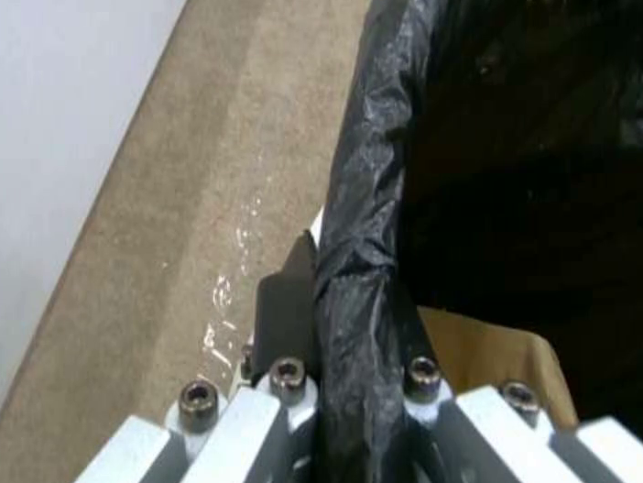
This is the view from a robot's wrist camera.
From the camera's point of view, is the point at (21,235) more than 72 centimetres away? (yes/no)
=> No.
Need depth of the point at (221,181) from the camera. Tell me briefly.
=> Relative to the camera, the point at (221,181) sits at a depth of 64.5 centimetres.
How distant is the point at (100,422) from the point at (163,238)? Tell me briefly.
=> The point at (163,238) and the point at (100,422) sit about 19.4 centimetres from each other.
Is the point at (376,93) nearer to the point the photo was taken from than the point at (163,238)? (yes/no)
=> Yes.
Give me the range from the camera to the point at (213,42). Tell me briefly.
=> The estimated depth of the point at (213,42) from the camera is 77.9 centimetres.
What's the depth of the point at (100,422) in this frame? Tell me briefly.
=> Seen from the camera, the point at (100,422) lies at a depth of 47.5 centimetres.
